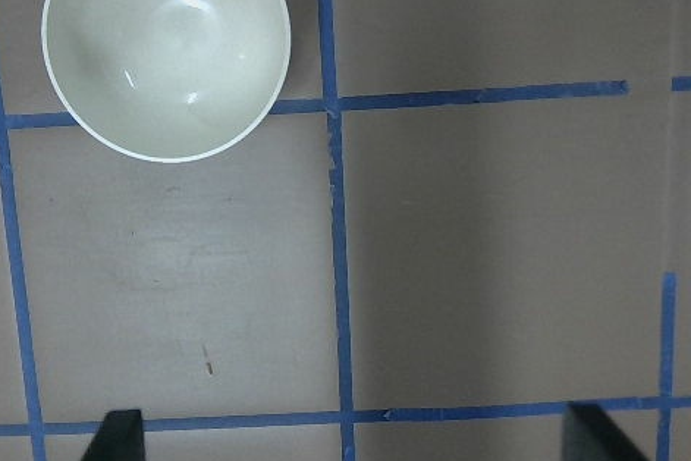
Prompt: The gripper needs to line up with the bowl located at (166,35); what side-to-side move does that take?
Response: Approximately 0.105 m left.

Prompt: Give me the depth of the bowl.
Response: Depth: 0.475 m.

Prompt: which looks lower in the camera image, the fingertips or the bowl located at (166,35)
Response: The fingertips are lower in the camera image.

